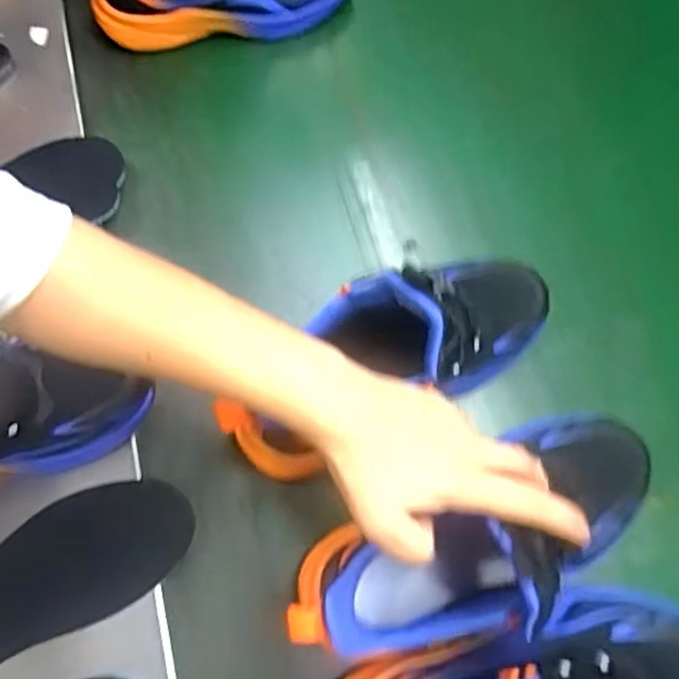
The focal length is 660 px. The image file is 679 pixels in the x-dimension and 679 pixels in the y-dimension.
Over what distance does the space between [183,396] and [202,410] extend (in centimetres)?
1.9

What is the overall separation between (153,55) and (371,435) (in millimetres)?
455

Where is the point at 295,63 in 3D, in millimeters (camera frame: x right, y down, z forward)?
(-43, -270, 625)

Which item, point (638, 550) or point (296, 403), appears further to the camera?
point (638, 550)

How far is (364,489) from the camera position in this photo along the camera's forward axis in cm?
33.0

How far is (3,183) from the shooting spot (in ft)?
0.927

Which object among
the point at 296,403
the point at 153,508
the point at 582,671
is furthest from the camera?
the point at 153,508

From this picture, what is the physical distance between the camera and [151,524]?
0.452 m

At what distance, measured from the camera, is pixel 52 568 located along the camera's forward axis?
1.443ft

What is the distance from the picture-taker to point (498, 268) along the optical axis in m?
0.506

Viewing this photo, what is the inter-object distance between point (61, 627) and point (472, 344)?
1.072 ft

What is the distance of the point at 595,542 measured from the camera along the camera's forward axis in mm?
465

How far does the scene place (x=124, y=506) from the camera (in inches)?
17.87

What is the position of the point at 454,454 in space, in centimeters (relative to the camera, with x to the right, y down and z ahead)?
(5.6, 5.6, 34.7)

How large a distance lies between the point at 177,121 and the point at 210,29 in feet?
0.321

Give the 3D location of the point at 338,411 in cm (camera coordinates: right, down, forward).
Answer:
(-0.2, 3.5, 33.2)

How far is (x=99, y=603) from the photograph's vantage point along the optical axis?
43.5 centimetres

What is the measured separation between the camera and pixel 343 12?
62.6 centimetres

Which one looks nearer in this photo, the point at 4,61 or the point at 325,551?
the point at 325,551

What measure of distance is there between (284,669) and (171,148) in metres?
0.434

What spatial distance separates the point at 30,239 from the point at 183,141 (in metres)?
0.336

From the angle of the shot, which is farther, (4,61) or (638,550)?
(4,61)

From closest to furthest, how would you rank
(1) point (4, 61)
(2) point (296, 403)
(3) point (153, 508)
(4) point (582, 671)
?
(2) point (296, 403) < (4) point (582, 671) < (3) point (153, 508) < (1) point (4, 61)
